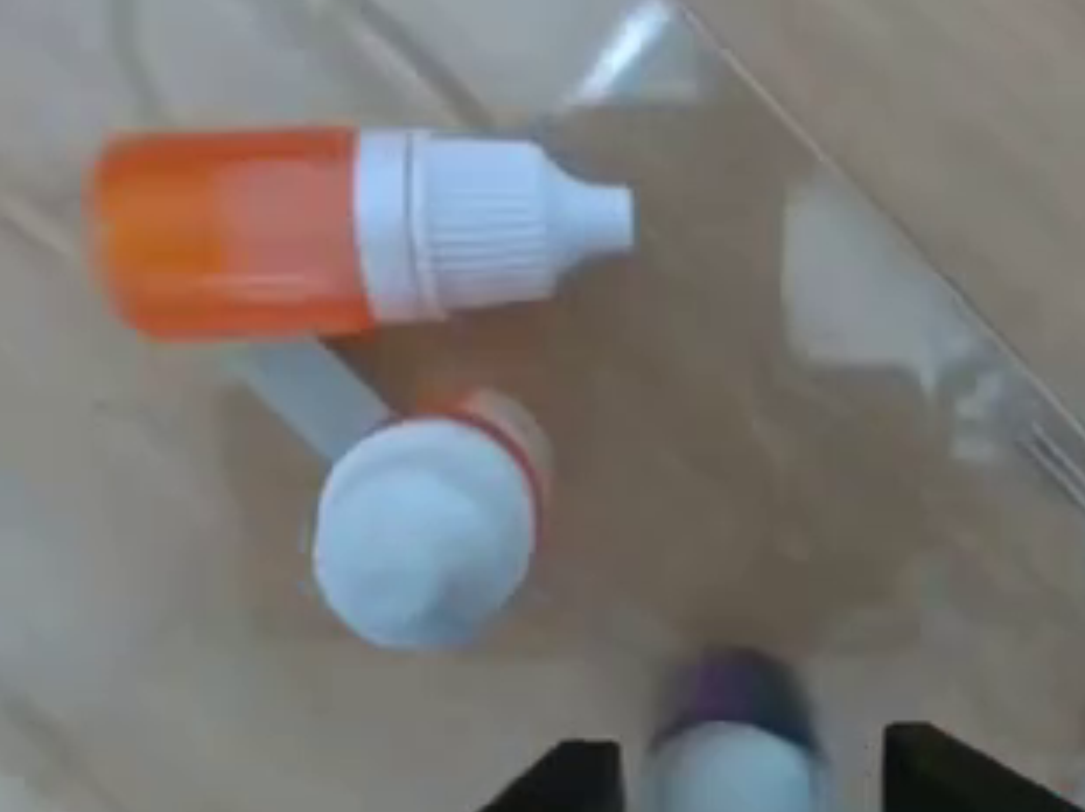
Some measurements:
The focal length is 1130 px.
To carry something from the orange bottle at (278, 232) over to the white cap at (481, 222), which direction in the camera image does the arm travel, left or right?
right
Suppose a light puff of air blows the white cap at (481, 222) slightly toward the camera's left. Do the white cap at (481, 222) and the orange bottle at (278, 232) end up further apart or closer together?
closer together
